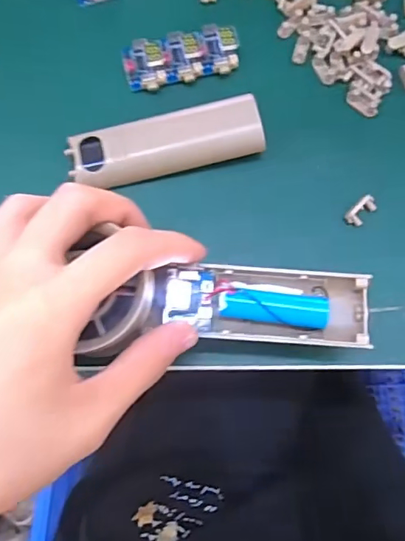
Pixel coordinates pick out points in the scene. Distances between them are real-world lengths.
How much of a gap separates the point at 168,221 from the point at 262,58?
0.377 feet

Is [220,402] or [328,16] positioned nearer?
[328,16]

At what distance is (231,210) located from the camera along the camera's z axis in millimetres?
286

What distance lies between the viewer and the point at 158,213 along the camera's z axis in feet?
0.912

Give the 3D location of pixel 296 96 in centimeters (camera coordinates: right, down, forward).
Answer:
(5.6, -10.3, 29.1)

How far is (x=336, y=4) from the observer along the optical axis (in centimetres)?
30.2

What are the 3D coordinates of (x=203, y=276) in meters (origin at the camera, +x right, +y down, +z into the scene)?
(0.001, 0.003, 0.237)

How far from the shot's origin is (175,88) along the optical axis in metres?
0.289

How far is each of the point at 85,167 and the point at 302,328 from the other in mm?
141

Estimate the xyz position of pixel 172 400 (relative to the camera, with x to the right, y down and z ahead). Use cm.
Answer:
(-2.3, 9.9, 38.3)

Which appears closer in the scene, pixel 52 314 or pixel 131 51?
pixel 52 314

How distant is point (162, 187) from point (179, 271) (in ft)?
0.209

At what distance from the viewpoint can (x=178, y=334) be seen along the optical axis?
21.8 centimetres

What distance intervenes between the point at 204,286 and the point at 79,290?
6.6cm

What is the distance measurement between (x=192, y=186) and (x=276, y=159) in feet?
0.168

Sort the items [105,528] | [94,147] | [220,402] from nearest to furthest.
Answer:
1. [94,147]
2. [105,528]
3. [220,402]

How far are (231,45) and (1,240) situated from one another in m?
0.177

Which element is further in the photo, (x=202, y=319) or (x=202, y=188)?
(x=202, y=188)

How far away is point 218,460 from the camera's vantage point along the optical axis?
378 mm

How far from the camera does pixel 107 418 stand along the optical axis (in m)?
0.198

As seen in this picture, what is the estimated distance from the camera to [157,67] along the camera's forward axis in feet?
0.928

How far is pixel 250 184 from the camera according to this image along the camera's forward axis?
0.285 metres

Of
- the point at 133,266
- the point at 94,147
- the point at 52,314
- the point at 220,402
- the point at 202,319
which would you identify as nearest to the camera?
the point at 52,314
